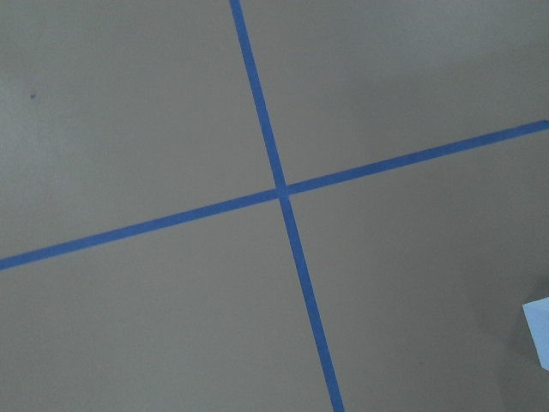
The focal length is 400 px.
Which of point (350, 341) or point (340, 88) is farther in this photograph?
point (340, 88)

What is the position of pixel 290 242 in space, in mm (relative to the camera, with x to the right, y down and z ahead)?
(15, 33, 380)

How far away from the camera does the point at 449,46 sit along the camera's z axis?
1.311 ft

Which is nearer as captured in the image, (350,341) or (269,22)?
(350,341)

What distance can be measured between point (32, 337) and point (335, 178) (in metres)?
0.32

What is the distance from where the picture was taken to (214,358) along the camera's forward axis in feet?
1.21

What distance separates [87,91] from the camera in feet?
1.30

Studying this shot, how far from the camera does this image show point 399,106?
394mm

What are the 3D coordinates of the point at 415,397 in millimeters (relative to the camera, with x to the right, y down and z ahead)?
(129, 174, 364)

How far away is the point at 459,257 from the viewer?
377 millimetres

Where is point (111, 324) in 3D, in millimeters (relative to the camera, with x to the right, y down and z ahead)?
(-152, 109, 373)

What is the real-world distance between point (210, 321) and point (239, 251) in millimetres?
70

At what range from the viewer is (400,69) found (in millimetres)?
398

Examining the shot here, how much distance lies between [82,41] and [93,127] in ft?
0.30

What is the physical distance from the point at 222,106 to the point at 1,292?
27.6 centimetres

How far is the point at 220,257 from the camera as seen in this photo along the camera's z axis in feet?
1.24

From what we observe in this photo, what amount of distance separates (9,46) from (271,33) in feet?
0.88

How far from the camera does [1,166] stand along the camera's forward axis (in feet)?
1.28

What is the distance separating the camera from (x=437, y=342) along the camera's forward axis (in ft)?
1.21

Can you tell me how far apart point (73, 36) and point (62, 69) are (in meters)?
0.04
